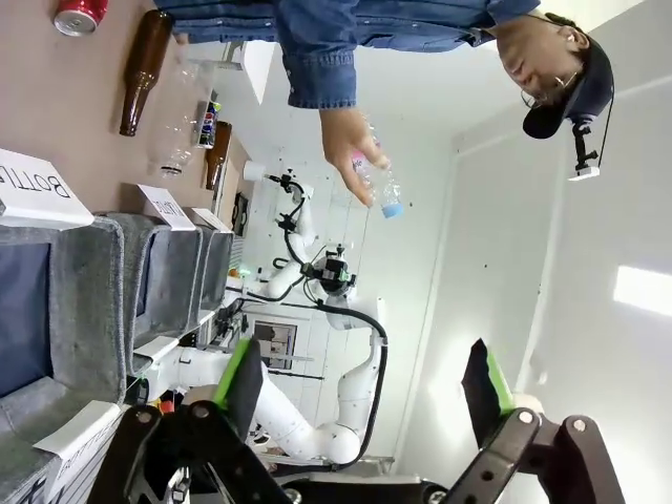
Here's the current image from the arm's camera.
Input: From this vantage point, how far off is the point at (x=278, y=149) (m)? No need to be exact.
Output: 3.65 m.
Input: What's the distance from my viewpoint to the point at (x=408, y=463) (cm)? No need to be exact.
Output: 349 cm.
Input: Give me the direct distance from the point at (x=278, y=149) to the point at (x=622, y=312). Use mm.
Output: 3232 mm.
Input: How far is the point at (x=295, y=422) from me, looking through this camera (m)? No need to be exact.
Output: 0.97 m.
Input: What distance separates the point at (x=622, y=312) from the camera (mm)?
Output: 1559 mm.
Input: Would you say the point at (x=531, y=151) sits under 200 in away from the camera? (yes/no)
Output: Yes.
